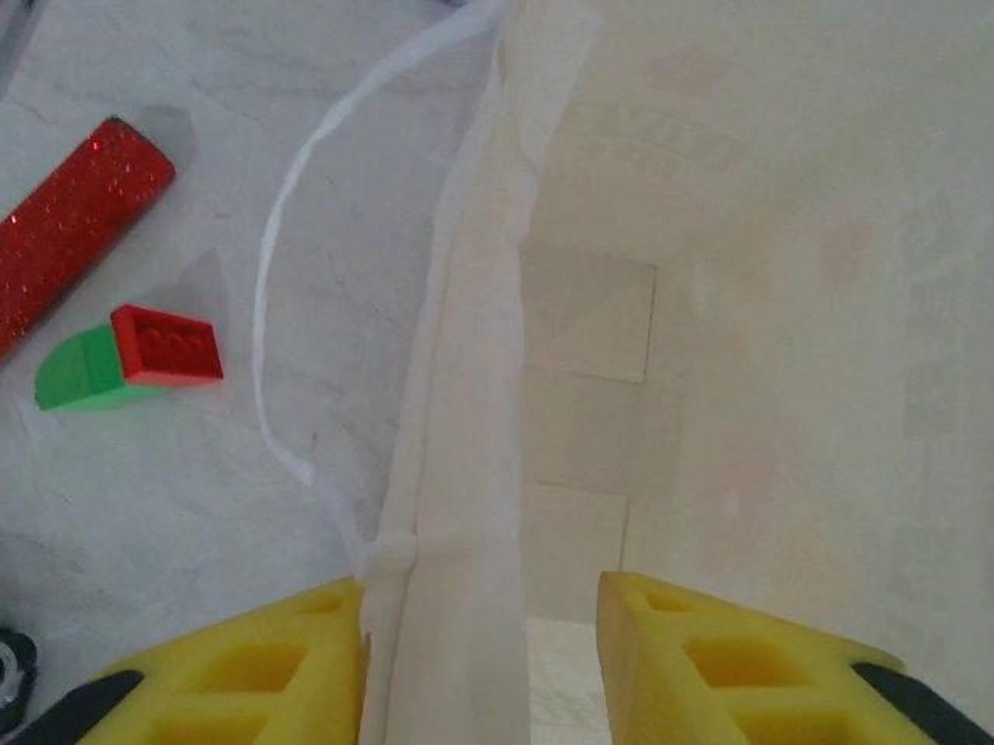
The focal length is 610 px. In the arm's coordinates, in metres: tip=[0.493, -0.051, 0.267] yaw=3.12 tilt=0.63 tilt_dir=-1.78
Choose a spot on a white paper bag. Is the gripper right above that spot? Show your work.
White paper bag: pixel (777, 311)
Spot straight below the gripper: (428, 512)
Error right in the picture: about 0.132 m
Error up in the picture: about 0.083 m
Picture right, in the arm's axes = (cos(yaw), sin(yaw)) = (cos(3.12), sin(3.12)) = (-1.000, 0.022)
Picture up, in the arm's axes = (-sin(yaw), cos(yaw)) = (-0.022, -1.000)
Move = error right * picture right + error up * picture up = 0.132 * (-1.000, 0.022) + 0.083 * (-0.022, -1.000) = (-0.134, -0.080) m
New position = tip + move = (0.493, -0.051) + (-0.134, -0.080) = (0.359, -0.131) m
Length of the move = sqrt((-0.134)^2 + (-0.080)^2) = 0.156 m
Lined up (within 0.02 m)? 0.156 >= 0.02, so no
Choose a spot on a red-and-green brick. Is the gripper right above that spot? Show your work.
Red-and-green brick: pixel (132, 357)
Spot straight below the gripper: (428, 512)
Error right in the picture: about -0.134 m
Error up in the picture: about 0.071 m
Picture right, in the arm's axes = (cos(yaw), sin(yaw)) = (cos(3.12), sin(3.12)) = (-1.000, 0.022)
Picture up, in the arm's axes = (-sin(yaw), cos(yaw)) = (-0.022, -1.000)
Move = error right * picture right + error up * picture up = -0.134 * (-1.000, 0.022) + 0.071 * (-0.022, -1.000) = (0.132, -0.074) m
New position = tip + move = (0.493, -0.051) + (0.132, -0.074) = (0.625, -0.125) m
Length of the move = sqrt(0.132^2 + (-0.074)^2) = 0.151 m
Lined up (within 0.02 m)? 0.151 >= 0.02, so no
